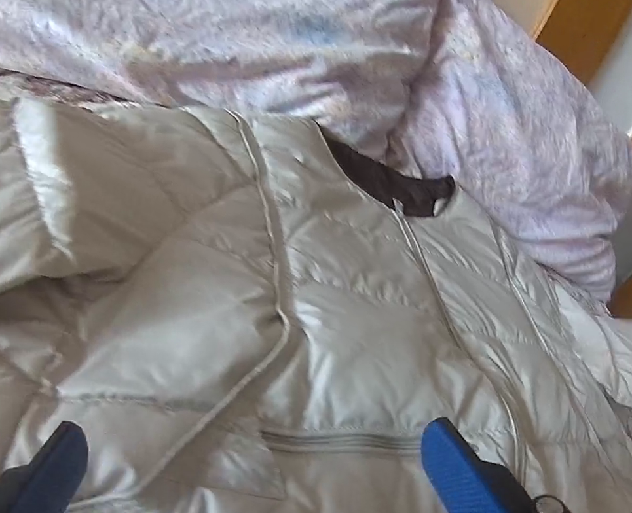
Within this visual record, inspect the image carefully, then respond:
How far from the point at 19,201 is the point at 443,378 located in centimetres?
24.9

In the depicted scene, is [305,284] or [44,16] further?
[44,16]

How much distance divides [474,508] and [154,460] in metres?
0.105

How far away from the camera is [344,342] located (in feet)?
0.649

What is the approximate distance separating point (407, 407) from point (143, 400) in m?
0.126

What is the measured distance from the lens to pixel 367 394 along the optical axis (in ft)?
0.605

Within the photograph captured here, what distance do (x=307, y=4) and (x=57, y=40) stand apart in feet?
0.911

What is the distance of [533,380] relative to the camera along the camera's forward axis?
275 mm

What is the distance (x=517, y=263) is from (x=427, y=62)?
0.928 feet

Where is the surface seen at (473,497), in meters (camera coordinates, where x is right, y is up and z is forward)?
(0.040, -0.054, 0.077)

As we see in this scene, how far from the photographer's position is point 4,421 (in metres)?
0.106

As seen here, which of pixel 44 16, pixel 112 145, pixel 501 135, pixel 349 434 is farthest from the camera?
pixel 501 135

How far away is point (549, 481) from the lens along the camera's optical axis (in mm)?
203

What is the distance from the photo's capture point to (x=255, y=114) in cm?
38.6

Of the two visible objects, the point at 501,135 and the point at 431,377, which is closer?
the point at 431,377

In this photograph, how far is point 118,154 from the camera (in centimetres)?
23.6

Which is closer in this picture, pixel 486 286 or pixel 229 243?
pixel 229 243

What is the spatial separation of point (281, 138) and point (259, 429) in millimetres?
286

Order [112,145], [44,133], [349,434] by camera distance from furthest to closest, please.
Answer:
1. [112,145]
2. [44,133]
3. [349,434]

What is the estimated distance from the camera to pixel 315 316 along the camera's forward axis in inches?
8.19

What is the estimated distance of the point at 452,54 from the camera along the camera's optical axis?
0.464 metres

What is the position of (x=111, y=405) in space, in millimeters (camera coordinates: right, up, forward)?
(-78, -56, 131)

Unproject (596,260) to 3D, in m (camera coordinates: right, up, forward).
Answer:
(0.501, 0.013, 0.588)
